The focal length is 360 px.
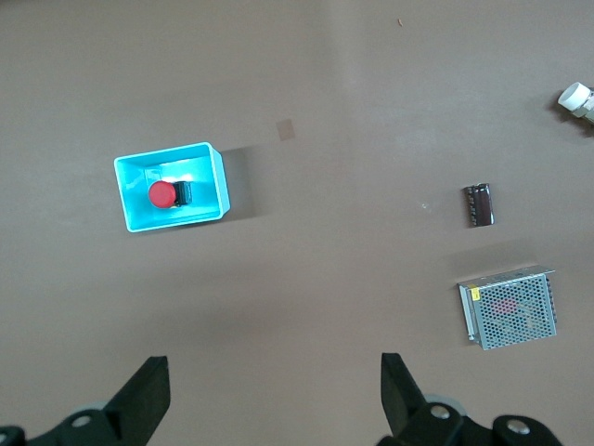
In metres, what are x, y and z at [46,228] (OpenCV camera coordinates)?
(-0.426, 0.002, 0.600)

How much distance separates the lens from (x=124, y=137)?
575 mm

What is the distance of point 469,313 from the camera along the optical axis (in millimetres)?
557

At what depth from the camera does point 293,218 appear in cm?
57.2

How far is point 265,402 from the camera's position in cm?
61.0

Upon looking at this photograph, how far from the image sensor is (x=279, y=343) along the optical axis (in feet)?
1.96

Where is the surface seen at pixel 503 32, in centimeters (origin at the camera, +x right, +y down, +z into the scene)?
(29.8, -28.4, 52.2)

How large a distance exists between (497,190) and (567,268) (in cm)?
16.6

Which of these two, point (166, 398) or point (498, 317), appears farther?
point (498, 317)

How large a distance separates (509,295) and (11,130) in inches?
32.54

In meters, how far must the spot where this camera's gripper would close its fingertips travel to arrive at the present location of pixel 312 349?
0.45

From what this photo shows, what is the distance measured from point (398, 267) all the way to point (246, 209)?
0.849 ft

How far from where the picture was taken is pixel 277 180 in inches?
22.34

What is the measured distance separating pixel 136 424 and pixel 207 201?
1.570 feet

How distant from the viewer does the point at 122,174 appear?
521 millimetres

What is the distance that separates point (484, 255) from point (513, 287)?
0.205 ft

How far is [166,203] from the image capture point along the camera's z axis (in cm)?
51.2

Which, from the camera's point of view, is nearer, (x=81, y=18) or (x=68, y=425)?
(x=68, y=425)

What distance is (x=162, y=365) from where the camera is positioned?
0.14 m

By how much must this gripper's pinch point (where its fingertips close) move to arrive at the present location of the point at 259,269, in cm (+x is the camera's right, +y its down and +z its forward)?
(-5.5, 0.7, 42.1)

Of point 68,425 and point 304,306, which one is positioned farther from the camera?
point 304,306

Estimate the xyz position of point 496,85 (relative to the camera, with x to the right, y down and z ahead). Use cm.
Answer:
(29.2, -21.1, 53.1)

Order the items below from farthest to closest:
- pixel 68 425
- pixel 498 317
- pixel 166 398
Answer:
pixel 498 317, pixel 166 398, pixel 68 425

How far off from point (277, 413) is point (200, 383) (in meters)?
0.14

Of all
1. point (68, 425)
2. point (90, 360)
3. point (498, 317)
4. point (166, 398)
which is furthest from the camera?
point (90, 360)

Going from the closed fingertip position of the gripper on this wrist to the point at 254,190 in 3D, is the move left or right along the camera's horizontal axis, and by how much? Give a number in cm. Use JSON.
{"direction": "left", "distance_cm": 6.1}

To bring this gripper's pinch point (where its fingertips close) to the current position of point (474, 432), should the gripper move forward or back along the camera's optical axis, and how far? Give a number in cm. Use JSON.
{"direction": "back", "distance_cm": 6.3}
